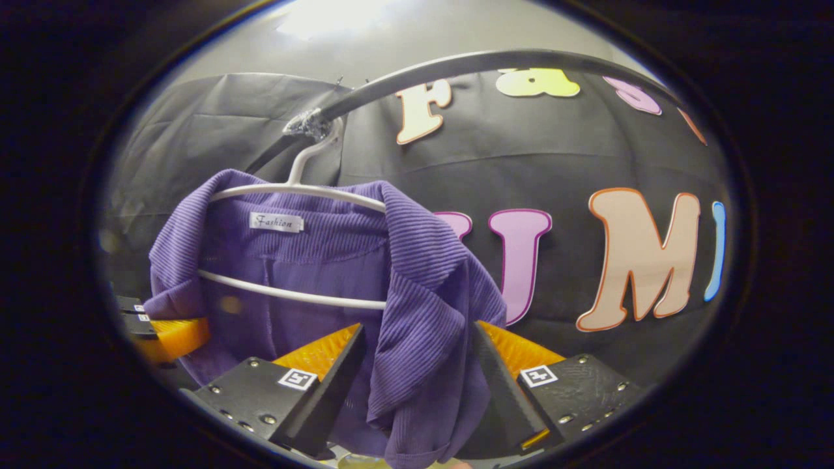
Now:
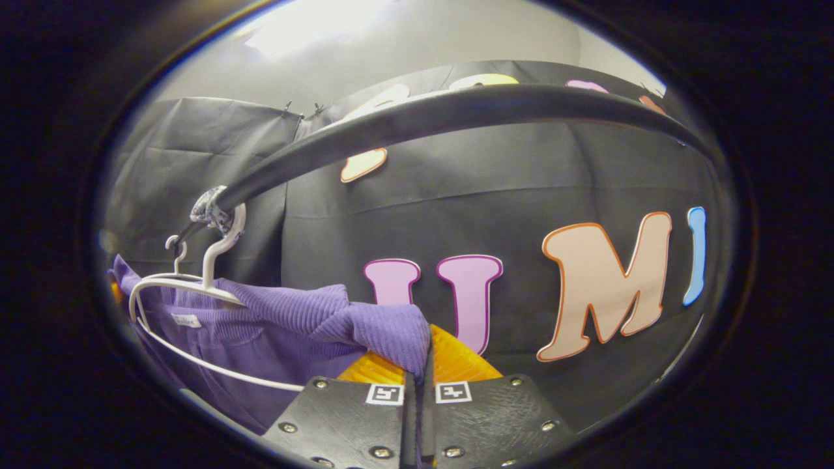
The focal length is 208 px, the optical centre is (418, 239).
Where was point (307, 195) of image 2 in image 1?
[362, 157]
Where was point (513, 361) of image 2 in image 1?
[554, 330]
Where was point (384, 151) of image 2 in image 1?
[440, 117]
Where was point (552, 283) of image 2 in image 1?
[595, 245]
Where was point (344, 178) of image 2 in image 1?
[400, 141]
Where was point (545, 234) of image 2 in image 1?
[592, 192]
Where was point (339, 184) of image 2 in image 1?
[394, 146]
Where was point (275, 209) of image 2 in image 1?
[330, 168]
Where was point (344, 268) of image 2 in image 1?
hidden
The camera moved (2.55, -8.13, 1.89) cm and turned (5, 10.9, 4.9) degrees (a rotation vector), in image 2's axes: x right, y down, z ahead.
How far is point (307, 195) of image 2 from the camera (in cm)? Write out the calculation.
In image 1: (362, 157)
Lens distortion: too large to triangulate
Depth by eye ≈ 60.1 cm
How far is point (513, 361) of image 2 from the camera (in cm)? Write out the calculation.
In image 1: (554, 330)
Lens distortion: too large to triangulate
Depth by eye ≈ 34.2 cm
